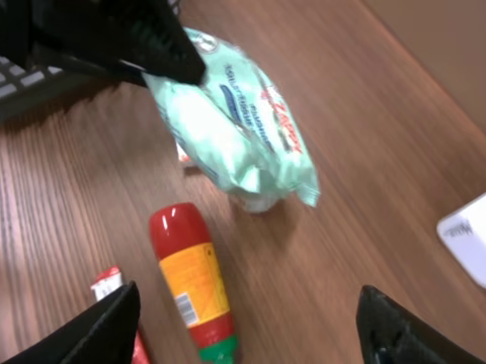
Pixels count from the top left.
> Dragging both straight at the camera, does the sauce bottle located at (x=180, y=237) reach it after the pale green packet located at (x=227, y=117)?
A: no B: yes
B
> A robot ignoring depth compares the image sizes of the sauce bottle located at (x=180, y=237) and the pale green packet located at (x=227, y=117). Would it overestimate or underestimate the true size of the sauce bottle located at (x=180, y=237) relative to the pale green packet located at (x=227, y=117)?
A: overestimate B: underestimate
B
